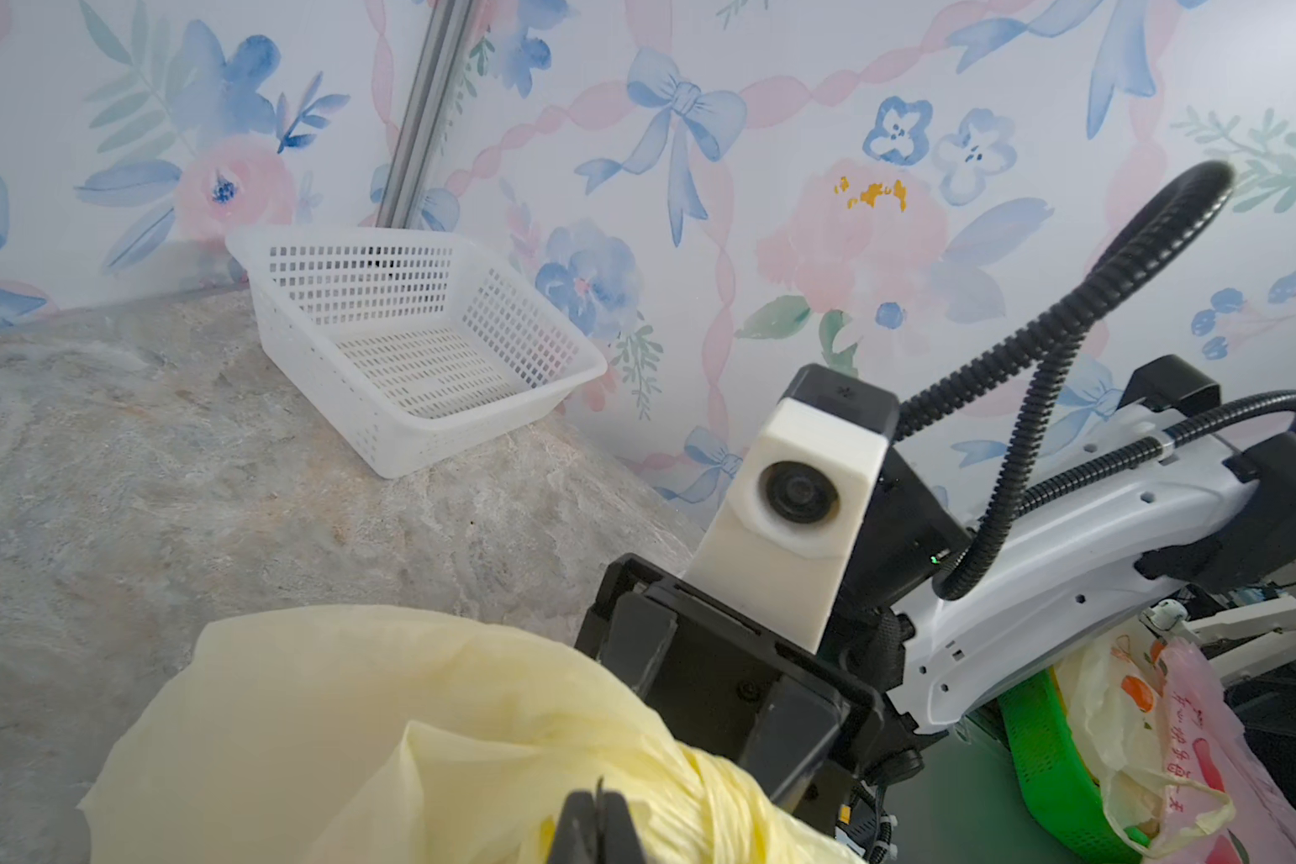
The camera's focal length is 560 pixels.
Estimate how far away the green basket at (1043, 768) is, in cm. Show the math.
Actual size ~ 9.0 cm
Edges: (1023, 798), (1087, 768)
Size in the image = sqrt((1087 - 1023)**2 + (798 - 768)**2) = 71 px
Distance = focal length * actual size / size in the image = 560 * 9.0 / 71 = 71.0 cm
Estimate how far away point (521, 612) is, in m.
0.52
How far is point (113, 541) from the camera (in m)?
0.38
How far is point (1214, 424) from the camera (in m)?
0.29
